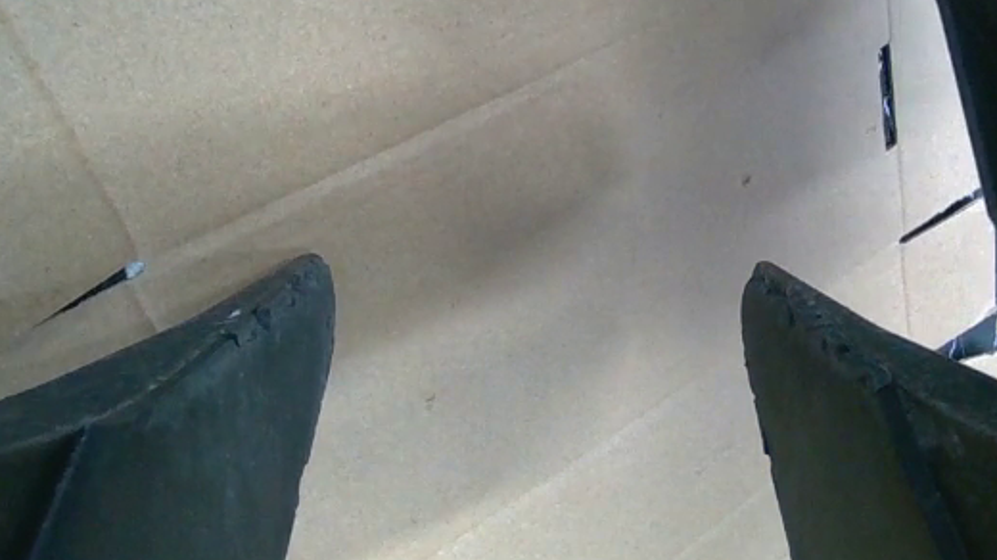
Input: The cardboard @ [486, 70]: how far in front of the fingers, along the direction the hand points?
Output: Roughly 0.03 metres
